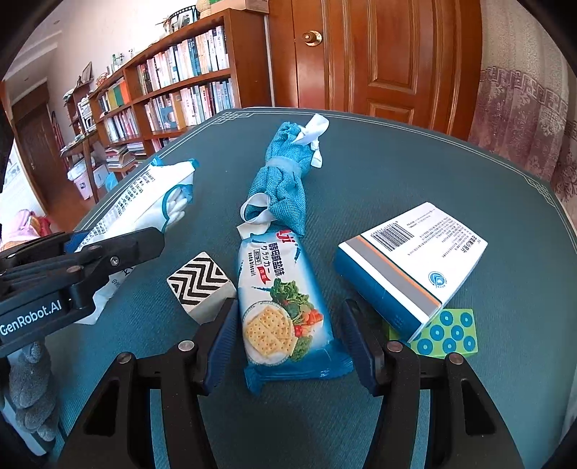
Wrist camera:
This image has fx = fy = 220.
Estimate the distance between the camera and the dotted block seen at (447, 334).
93 mm
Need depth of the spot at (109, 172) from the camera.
1544 mm
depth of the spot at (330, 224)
174 mm
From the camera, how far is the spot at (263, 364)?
92 mm
